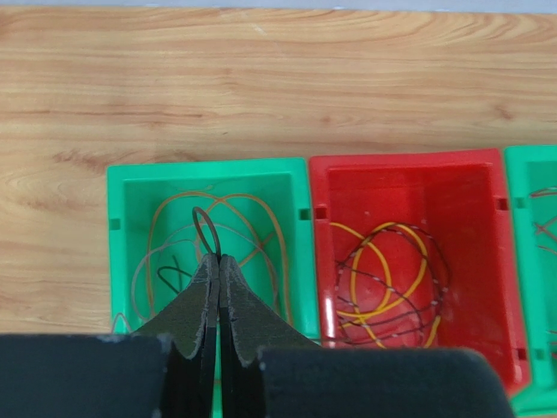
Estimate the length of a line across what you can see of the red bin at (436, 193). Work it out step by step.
Real span ≈ 12.0 cm
Edges: (317, 282), (515, 269)
Span in pixels = √((515 − 317)² + (282 − 269)²) = 198 px
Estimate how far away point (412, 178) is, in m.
0.269
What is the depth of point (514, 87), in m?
0.323
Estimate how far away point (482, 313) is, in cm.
24.9
